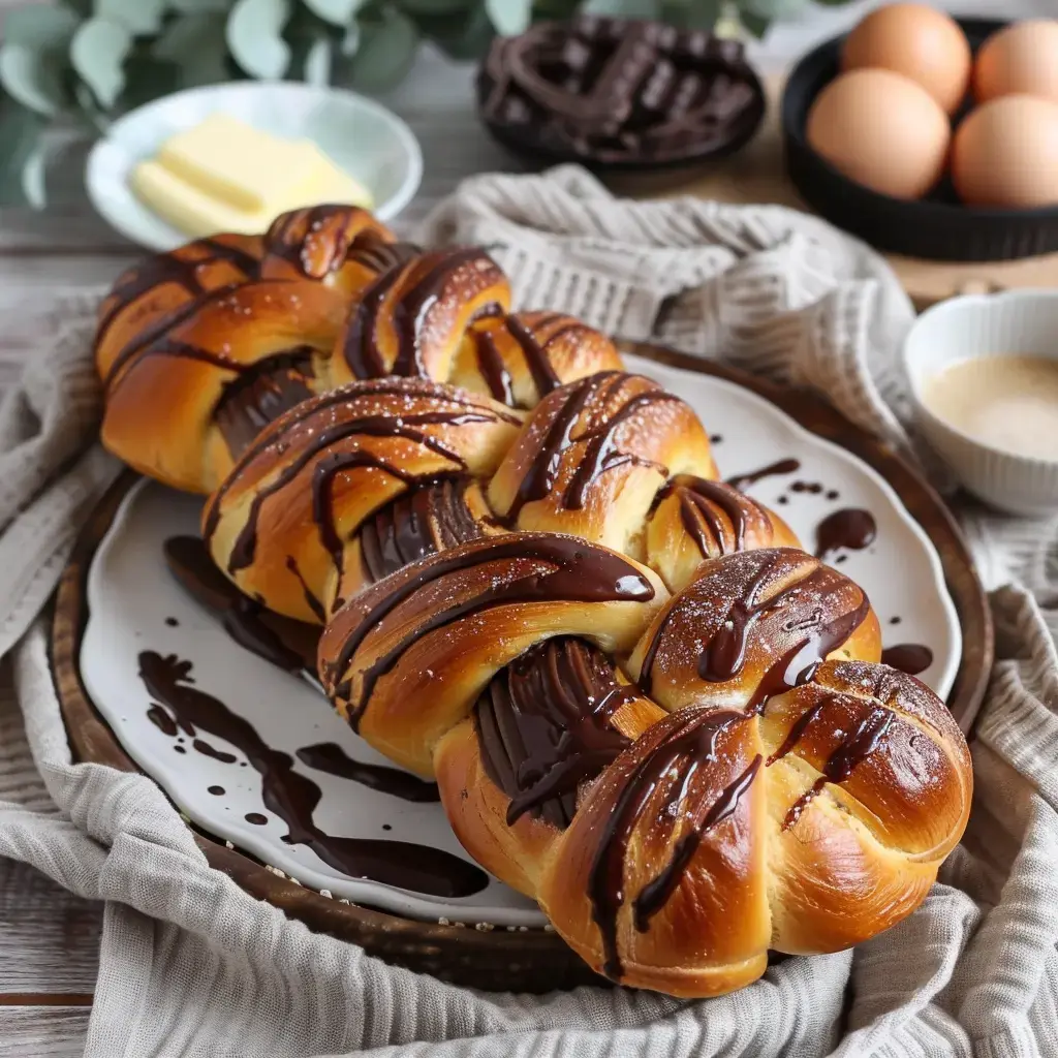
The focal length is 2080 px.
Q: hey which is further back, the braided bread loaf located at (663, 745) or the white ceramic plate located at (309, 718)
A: I think the white ceramic plate.
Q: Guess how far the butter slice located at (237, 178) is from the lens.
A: 83.9 cm or so.
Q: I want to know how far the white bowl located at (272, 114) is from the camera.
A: About 91.3 cm.
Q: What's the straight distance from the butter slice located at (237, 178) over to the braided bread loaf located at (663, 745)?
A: About 38.5 cm.
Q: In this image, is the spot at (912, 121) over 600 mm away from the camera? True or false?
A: true
